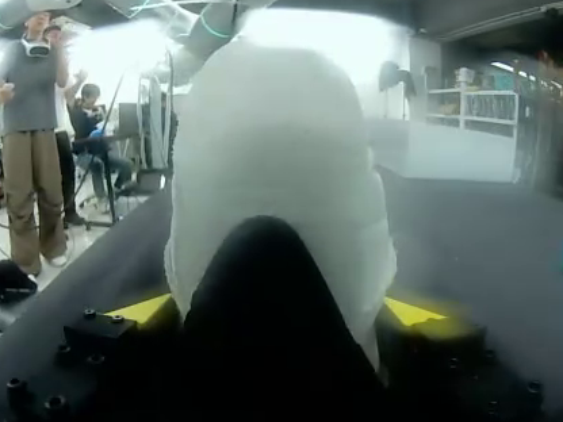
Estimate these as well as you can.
**Question:** What's the camera's distance to pixel [113, 75], in feet?
**Answer:** 11.0 feet

**Question:** Estimate the distance from the camera to pixel [420, 10]. Use feet.
**Answer:** 11.7 feet

**Question:** What's the range from the camera to pixel [490, 38], in feet?
**Answer:** 10.2 feet

**Question:** Please tell me the depth of pixel [322, 26] as seen from the camera. Use feet.
**Answer:** 13.2 feet

